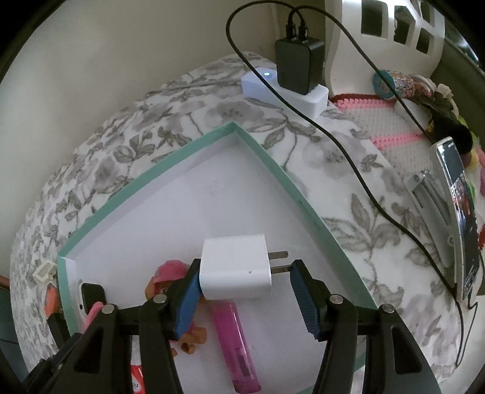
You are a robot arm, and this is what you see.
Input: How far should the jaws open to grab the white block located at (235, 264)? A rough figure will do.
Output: 4 cm wide.
